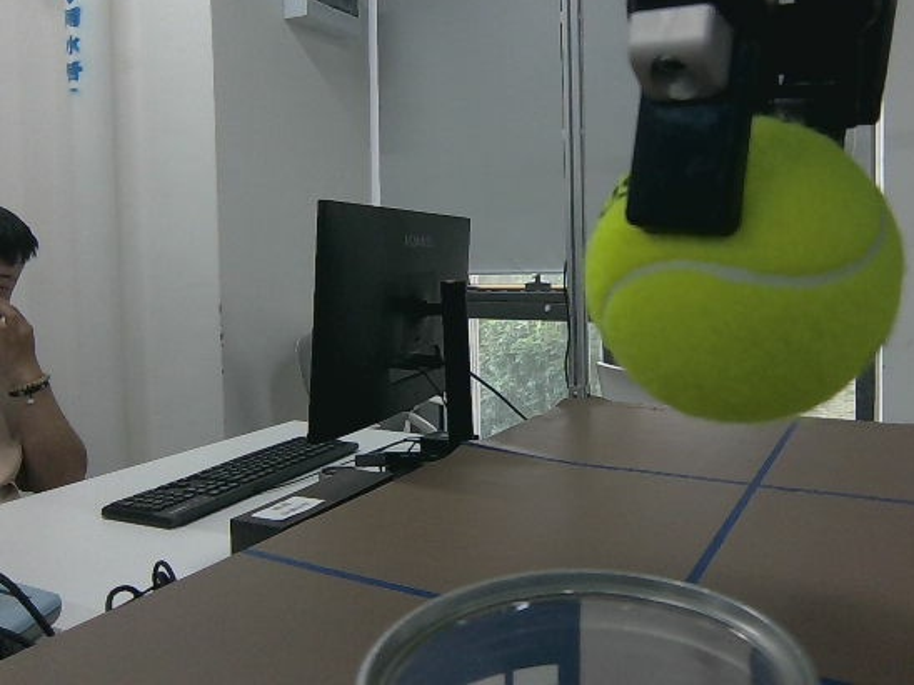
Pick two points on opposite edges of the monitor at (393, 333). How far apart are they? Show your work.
Real size: about 31.2 cm
Endpoints: (391, 415), (398, 208)
Apparent size = sqrt((398 - 391)^2 + (415 - 208)^2) = 207 px
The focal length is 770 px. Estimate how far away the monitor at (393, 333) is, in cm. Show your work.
Distance from the camera = focal length * real size / apparent size = 770 * 31.2 / 207 = 116.1 cm
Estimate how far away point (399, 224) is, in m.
1.173
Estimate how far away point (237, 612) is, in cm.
60.3
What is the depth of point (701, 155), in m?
0.234
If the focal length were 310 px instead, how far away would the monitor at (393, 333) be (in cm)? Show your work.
Distance from the camera = focal length * real size / apparent size = 310 * 31.2 / 207 = 46.7 cm
